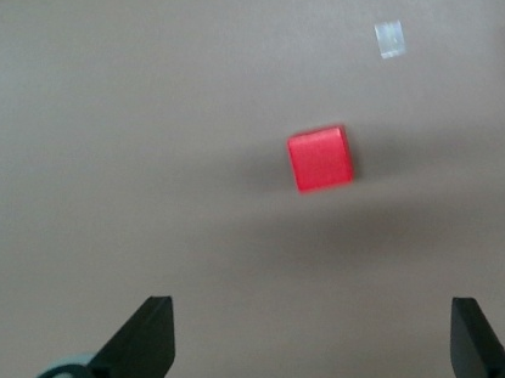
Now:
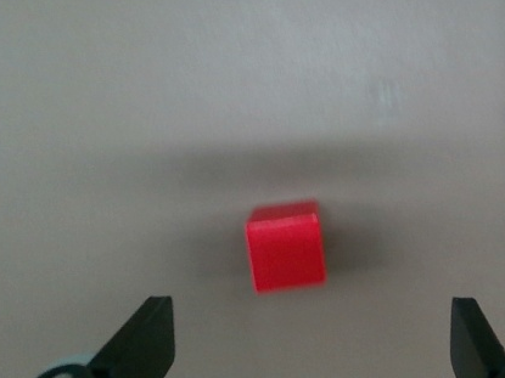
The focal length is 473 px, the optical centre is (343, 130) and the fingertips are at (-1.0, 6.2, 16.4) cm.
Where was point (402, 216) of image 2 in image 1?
[414, 130]
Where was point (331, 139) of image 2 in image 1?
[350, 73]
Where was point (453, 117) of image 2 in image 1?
[448, 45]
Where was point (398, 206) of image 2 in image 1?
[410, 121]
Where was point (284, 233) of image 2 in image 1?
[317, 145]
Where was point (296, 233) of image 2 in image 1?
[325, 144]
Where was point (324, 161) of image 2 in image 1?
[346, 91]
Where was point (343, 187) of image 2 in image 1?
[364, 112]
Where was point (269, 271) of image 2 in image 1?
[308, 175]
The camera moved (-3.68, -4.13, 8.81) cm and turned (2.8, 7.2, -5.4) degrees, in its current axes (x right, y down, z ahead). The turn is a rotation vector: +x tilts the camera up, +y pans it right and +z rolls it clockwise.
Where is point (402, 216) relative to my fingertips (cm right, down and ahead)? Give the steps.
Same point in image 1: (414, 130)
Lens distortion: small
Corrected for the turn = (414, 130) rotated by (-2.8, -7.2, 5.4) degrees = (353, 157)
Disparity in y = 157 - 216 = -59 px
Pixels from centre = 157 - 130 = 27 px
Depth = (focal length × move down - pixels from centre × move ahead) / disparity = (473 × (-4.13) - 27 × 8.81) / (-59) = (-1953.49 - 237.87) / (-59) = -2191.36 / (-59) = 37.1 cm
Right of the camera = (x - centre x) × depth / focal length = (402 - 343) × 37.1 / 473 = 4.6 cm
Down from the camera = (y - centre y) × depth / focal length = (216 - 130) × 37.1 / 473 = 6.7 cm
Offset = (right, down, depth) - fingertips = (4.6, 6.7, 37.1) - (-1.0, 6.2, 16.4) = (5.6, 0.5, 20.7) cm
If I closed now, would that point be between the fingertips? no
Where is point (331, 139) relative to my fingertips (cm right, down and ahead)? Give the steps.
Same point in image 1: (350, 73)
Lens distortion: small
Corrected for the turn = (350, 73) rotated by (-2.8, -7.2, 5.4) degrees = (295, 94)
Disparity in y = 94 - 139 = -45 px
Pixels from centre = 94 - 130 = -36 px
Depth = (focal length × move down - pixels from centre × move ahead) / disparity = (473 × (-4.13) - (-36) × 8.81) / (-45) = (-1953.49 - (-317.16)) / (-45) = -1636.33 / (-45) = 36.4 cm
Right of the camera = (x - centre x) × depth / focal length = (331 - 343) × 36.4 / 473 = -0.9 cm
Down from the camera = (y - centre y) × depth / focal length = (139 - 130) × 36.4 / 473 = 0.7 cm
Offset = (right, down, depth) - fingertips = (-0.9, 0.7, 36.4) - (-1.0, 6.2, 16.4) = (0.1, -5.5, 20.0) cm
If I closed now, would that point be between the fingertips? no
